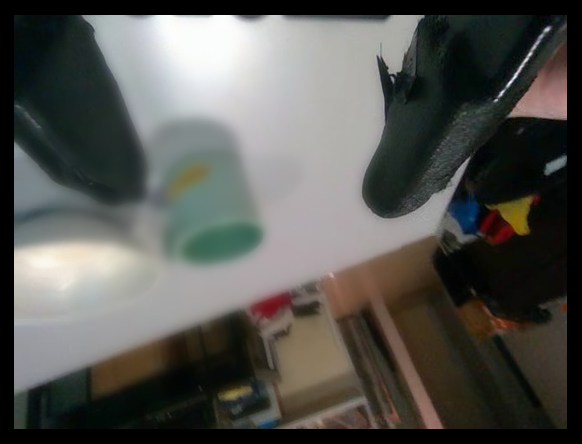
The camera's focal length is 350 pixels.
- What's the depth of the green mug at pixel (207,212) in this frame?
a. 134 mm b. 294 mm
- b
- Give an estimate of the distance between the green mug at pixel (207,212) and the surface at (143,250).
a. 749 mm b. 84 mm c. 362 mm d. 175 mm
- b
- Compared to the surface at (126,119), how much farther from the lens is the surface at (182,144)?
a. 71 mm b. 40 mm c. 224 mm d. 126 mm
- c
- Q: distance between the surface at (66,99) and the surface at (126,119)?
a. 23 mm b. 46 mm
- a
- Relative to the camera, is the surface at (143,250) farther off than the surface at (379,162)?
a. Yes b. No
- a
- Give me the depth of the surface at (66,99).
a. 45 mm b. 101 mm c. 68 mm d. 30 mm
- c
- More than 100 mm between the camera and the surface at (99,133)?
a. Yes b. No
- b
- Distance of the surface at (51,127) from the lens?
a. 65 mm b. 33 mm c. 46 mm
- a
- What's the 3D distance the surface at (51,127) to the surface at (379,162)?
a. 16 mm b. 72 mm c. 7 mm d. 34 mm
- b
